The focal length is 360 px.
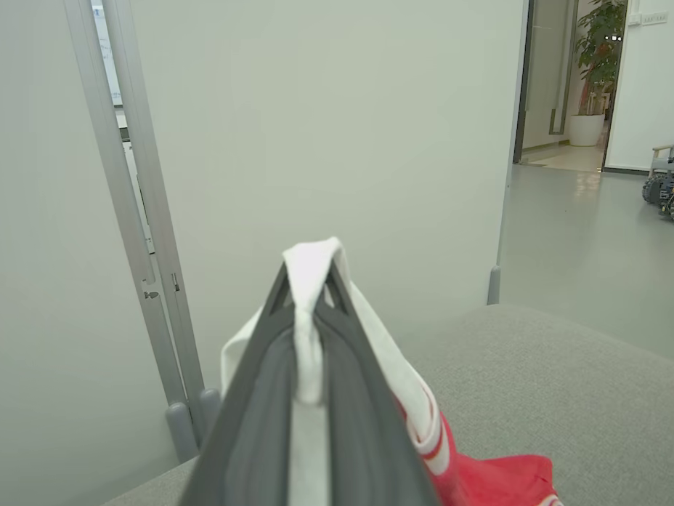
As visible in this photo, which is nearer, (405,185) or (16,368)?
(16,368)

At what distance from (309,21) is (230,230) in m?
0.398

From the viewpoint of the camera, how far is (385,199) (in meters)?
0.840

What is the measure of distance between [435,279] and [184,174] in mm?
744

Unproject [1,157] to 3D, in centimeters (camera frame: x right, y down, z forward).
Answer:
(-44.0, -12.5, 40.4)

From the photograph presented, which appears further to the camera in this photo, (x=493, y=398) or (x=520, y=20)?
(x=520, y=20)

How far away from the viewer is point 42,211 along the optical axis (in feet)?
1.482

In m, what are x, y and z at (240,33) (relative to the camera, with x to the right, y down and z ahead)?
(-0.155, -0.358, 0.545)

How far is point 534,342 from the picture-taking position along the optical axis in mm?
627

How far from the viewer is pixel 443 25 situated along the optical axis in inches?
31.15

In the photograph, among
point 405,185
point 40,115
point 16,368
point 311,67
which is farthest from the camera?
point 405,185

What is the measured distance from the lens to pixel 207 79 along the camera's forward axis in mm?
536

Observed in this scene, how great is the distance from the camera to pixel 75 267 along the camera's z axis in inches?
19.57

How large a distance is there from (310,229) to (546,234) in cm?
234.8

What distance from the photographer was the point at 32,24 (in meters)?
0.382

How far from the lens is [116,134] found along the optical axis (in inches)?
18.96

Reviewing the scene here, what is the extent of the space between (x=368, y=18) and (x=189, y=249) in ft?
1.826

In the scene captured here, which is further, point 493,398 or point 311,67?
point 311,67

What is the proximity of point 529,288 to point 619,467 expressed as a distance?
165.4cm

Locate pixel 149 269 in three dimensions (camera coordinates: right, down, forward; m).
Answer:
(-0.315, 0.028, 0.568)

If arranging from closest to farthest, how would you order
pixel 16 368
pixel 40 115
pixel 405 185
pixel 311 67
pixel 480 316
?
pixel 40 115
pixel 16 368
pixel 311 67
pixel 480 316
pixel 405 185

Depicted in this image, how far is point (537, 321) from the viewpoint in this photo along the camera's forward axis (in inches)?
27.15

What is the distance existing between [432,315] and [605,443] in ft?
2.125
